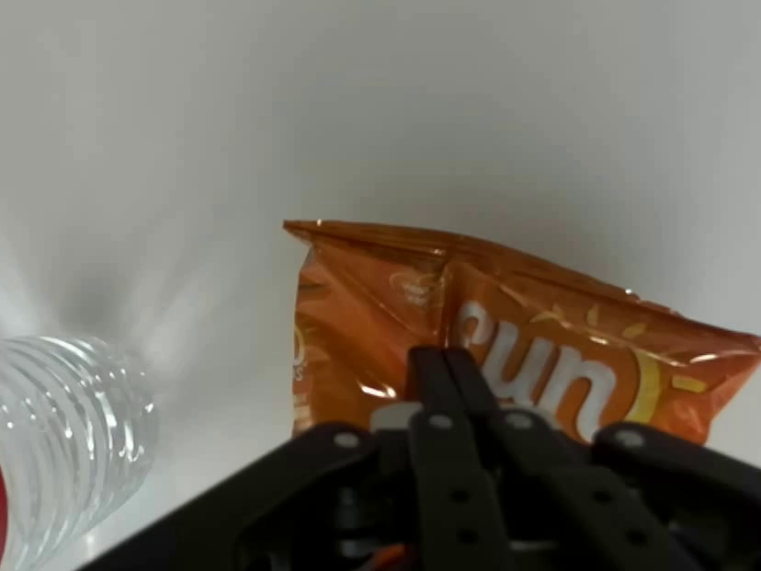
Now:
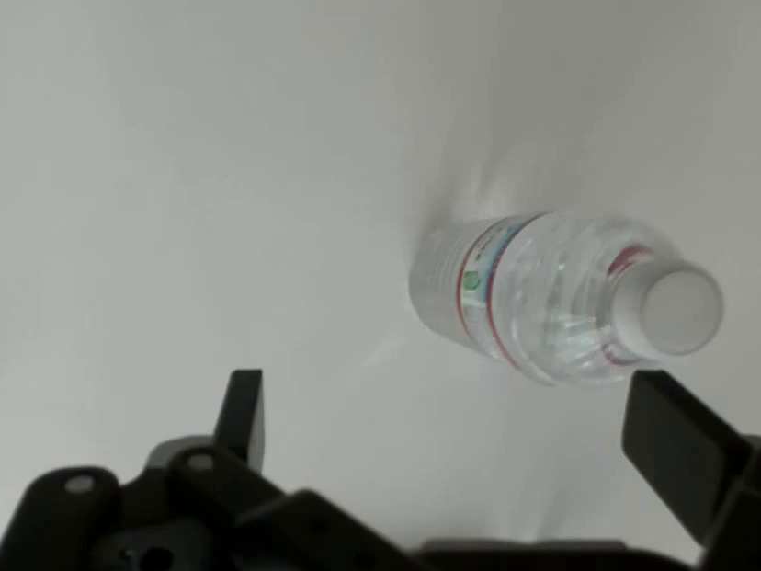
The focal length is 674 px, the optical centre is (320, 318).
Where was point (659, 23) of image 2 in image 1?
out of view
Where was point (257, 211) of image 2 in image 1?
out of view
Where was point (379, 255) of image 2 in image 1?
out of view
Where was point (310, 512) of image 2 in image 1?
on the gripper
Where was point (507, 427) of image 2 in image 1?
out of view
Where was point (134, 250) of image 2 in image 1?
out of view
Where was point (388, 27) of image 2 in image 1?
out of view
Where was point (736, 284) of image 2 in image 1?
out of view
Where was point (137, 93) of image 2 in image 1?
out of view
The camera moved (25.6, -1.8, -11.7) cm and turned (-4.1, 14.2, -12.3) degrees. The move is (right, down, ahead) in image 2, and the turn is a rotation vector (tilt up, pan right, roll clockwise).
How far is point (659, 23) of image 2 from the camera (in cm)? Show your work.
Match in image 1: out of view, so can't triangulate
Depth by eye ≈ 36.9 cm
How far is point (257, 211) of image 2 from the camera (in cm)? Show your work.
Match in image 1: out of view, so can't triangulate
Depth by eye ≈ 36.1 cm
